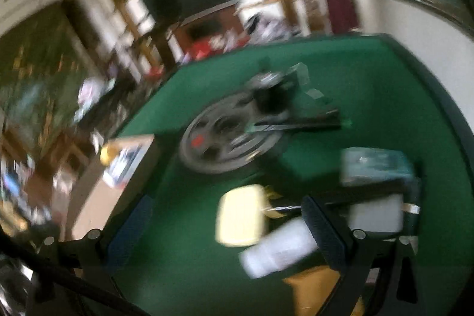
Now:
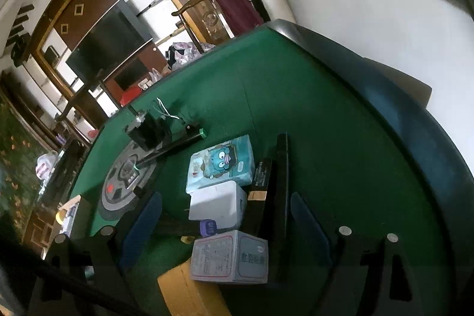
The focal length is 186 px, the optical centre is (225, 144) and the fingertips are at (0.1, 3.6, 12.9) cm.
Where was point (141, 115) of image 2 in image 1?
[272, 76]
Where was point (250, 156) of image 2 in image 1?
[409, 171]
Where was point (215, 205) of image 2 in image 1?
[391, 215]
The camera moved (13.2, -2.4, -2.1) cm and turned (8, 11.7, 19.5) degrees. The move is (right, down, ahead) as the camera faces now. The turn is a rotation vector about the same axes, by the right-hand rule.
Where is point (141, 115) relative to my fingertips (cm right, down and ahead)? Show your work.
In image 1: (272, 76)
Lens distortion: too large to triangulate
Depth ≈ 30.4 cm
Right of the camera ≈ -14.9 cm
Down from the camera ≈ -5.1 cm
From the fingertips = (right, down, depth) − fingertips = (-14.9, -5.1, 30.4) − (0.1, 3.6, 12.9) = (-15.0, -8.7, 17.5) cm
Is that point where the fingertips would close? no
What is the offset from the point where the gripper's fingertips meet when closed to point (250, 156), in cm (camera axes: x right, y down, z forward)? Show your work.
In image 1: (409, 171)
Lens distortion: too large to triangulate
Depth ≈ 17.5 cm
Right of the camera = (x − centre x) × depth ÷ focal length = (250 − 225) × 17.5 ÷ 186 = 2.4 cm
Down from the camera = (y − centre y) × depth ÷ focal length = (156 − 144) × 17.5 ÷ 186 = 1.1 cm
From the fingertips = (right, down, depth) − fingertips = (2.4, 1.1, 17.5) − (0.1, 3.6, 12.9) = (2.3, -2.5, 4.6) cm
Is that point where the fingertips would close? no
